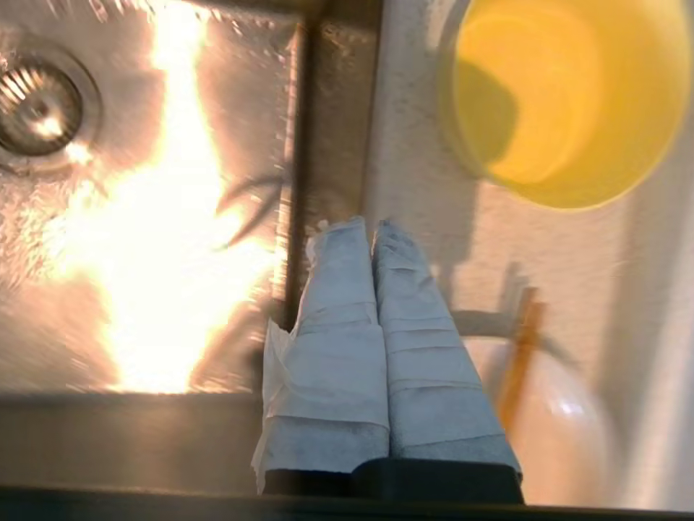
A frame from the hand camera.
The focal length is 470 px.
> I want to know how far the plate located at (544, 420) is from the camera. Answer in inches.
11.6
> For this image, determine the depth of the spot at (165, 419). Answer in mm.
437
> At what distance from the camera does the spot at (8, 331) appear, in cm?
41.5
